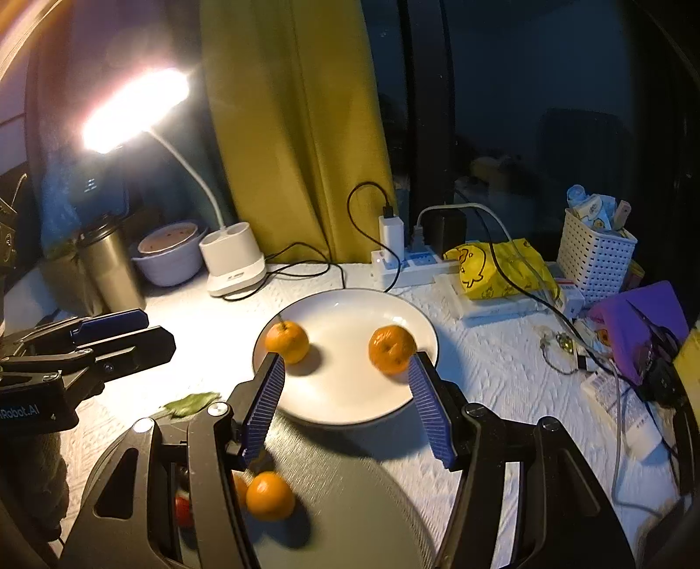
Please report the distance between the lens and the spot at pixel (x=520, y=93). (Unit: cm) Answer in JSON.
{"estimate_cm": 29.6}
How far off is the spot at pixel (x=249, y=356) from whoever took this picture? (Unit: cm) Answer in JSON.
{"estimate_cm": 28.2}
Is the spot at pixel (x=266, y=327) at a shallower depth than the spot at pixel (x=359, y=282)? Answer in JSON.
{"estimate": true}
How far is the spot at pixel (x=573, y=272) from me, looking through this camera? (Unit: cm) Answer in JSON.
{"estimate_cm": 27.5}
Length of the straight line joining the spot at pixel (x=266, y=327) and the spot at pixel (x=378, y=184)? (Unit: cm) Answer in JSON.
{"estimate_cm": 23.5}
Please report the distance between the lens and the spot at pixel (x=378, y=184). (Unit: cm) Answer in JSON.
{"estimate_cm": 34.8}
